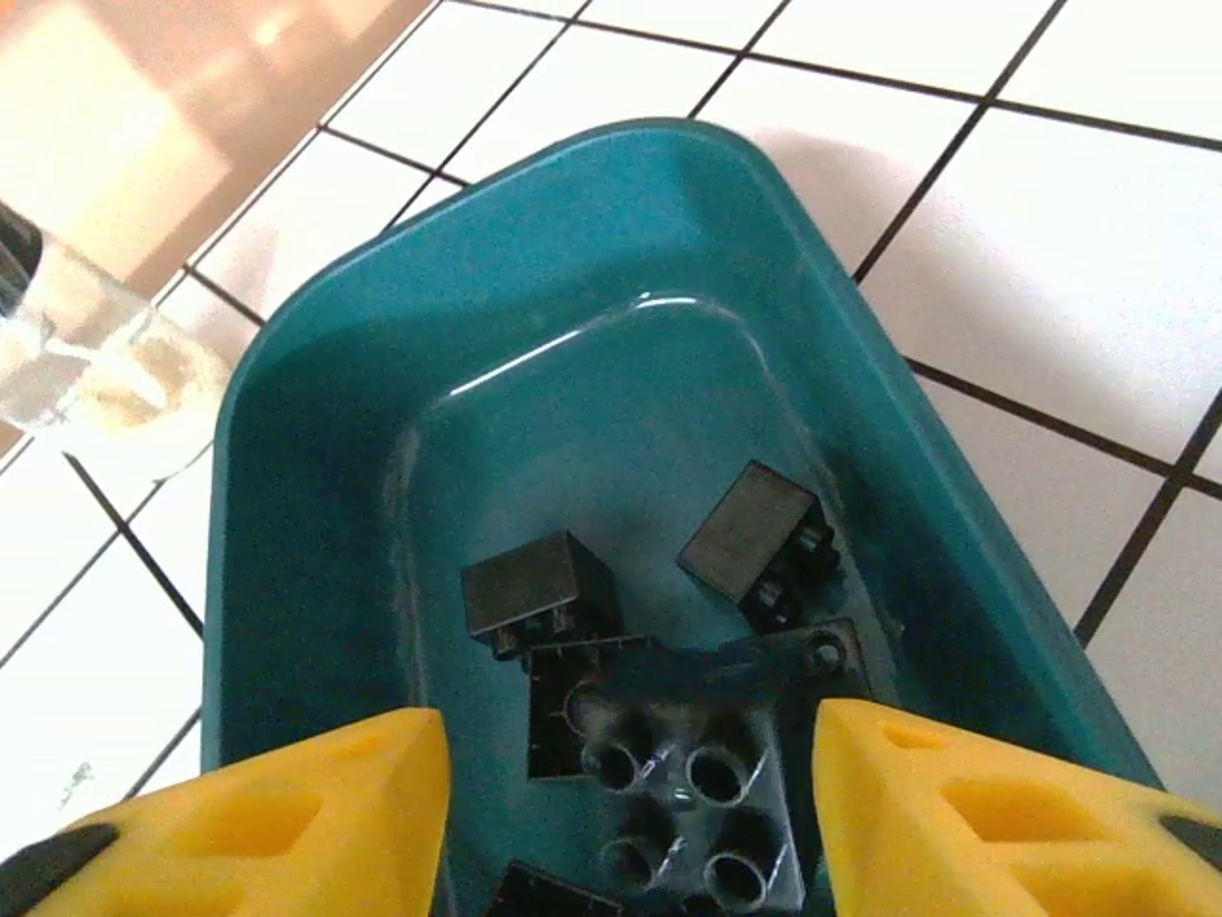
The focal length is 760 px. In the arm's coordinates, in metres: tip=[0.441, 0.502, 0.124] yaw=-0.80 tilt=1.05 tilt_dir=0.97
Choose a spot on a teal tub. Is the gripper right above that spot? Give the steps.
Teal tub: at (625, 319)
Where the gripper would land: (713, 795)
Offset right in the image ≈ -0.026 m
Offset up in the image ≈ 0.152 m
Image right, in the arm's axes = (cos(yaw), sin(yaw)) = (cos(-0.80), sin(-0.80)) = (0.697, -0.717)
Image up, in the arm's axes = (-sin(yaw), cos(yaw)) = (0.717, 0.697)
Move = offset right × image right + offset up × image up = -0.026 × (0.697, -0.717) + 0.152 × (0.717, 0.697) = (0.091, 0.125) m
New position = tip + move = (0.441, 0.502) + (0.091, 0.125) = (0.532, 0.627) m
Length of the move = √(0.091² + 0.125²) = 0.155 m
Lined up (within 0.02 m)? 0.155 ≥ 0.02, so no
